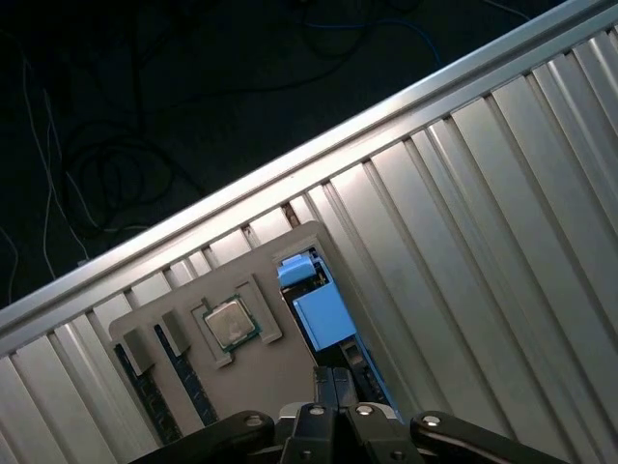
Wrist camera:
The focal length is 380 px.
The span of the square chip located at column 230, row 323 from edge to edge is 1.3 in.
